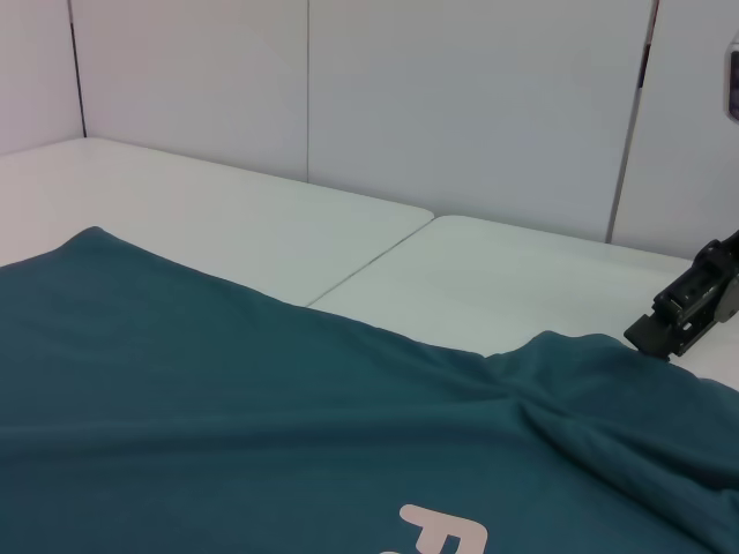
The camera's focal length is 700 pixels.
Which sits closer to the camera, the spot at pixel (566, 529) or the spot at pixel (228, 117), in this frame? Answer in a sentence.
Between the spot at pixel (566, 529) and the spot at pixel (228, 117), the one closer to the camera is the spot at pixel (566, 529).
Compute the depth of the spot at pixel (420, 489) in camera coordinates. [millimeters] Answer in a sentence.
The range from the camera to the spot at pixel (420, 489) is 392 millimeters.
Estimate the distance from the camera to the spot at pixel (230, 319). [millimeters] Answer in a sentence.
The distance between the lens and the spot at pixel (230, 319) is 561 millimeters.
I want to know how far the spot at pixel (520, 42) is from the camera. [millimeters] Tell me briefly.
The spot at pixel (520, 42) sits 743 millimeters from the camera.
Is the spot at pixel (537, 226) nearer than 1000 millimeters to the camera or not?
Yes.
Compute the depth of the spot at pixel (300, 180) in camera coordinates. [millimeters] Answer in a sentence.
The spot at pixel (300, 180) lies at roughly 936 millimeters from the camera.
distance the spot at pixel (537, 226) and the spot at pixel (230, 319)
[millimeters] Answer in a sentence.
In the real scene, the spot at pixel (537, 226) and the spot at pixel (230, 319) are separated by 399 millimeters, point to point.
